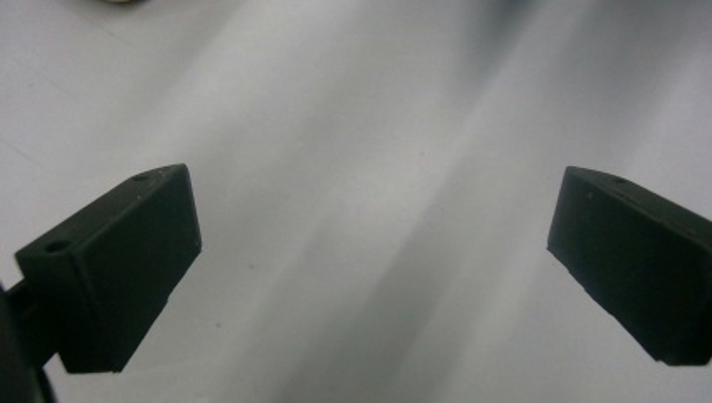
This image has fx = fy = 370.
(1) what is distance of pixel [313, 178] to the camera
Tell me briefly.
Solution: Pixel [313, 178] appears at a camera distance of 143 mm.
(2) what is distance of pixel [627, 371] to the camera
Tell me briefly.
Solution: Pixel [627, 371] appears at a camera distance of 132 mm.
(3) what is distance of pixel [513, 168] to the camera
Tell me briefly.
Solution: Pixel [513, 168] appears at a camera distance of 145 mm.
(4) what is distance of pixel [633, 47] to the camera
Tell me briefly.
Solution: Pixel [633, 47] appears at a camera distance of 155 mm.
